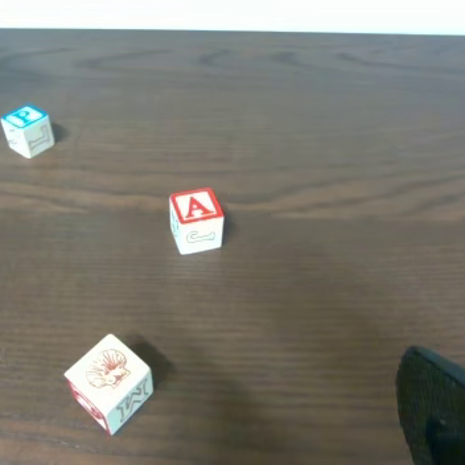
<question>Scanning this image left to right, as in English, would you reach the block located at (x=108, y=378) before or after the centre?
(A) before (B) after</question>
<answer>A</answer>
<question>Starting from the middle of the photo, should the arm slide left or right to avoid the block located at (x=108, y=378)?
(A) right (B) left</question>
<answer>A</answer>
<question>Which of the cube located at (x=196, y=215) or the block located at (x=108, y=378) would a wiper moving upward from the image's bottom border reach sooner?
(A) the cube (B) the block</question>
<answer>B</answer>
